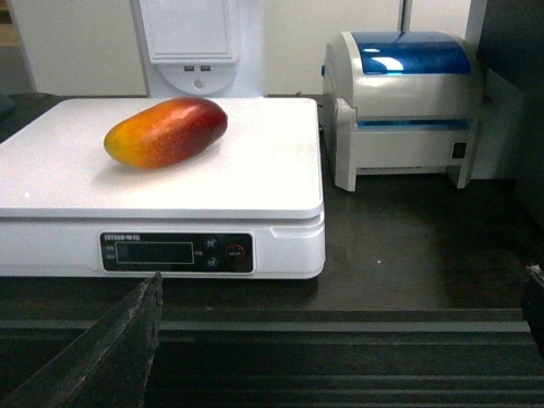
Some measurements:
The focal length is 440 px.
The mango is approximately 5.6 centimeters in width.
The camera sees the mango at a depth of 40.2 centimeters.
